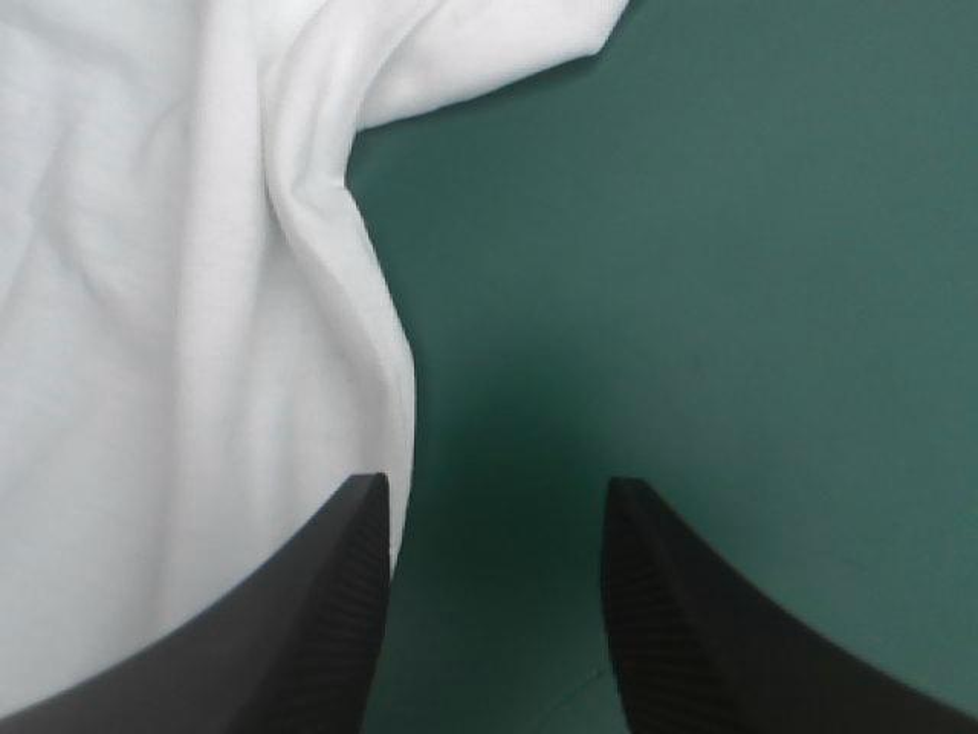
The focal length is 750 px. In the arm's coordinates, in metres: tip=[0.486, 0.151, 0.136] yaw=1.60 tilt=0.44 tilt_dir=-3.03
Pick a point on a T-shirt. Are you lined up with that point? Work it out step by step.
T-shirt: at (205, 355)
Where the gripper would land: (499, 491)
Gap right in the picture ≈ -0.063 m
Gap up in the picture ≈ 0.029 m
Picture right, in the arm's axes = (cos(yaw), sin(yaw)) = (cos(1.60), sin(1.60)) = (-0.029, 1.000)
Picture up, in the arm's axes = (-sin(yaw), cos(yaw)) = (-1.000, -0.029)
Move = gap right × picture right + gap up × picture up = -0.063 × (-0.029, 1.000) + 0.029 × (-1.000, -0.029) = (-0.027, -0.064) m
Goal = tip + move = (0.486, 0.151) + (-0.027, -0.064) = (0.459, 0.087) m
Length of the move = √((-0.027)² + (-0.064)²) = 0.069 m
Lined up (within 0.02 m)? 0.069 ≥ 0.02, so no
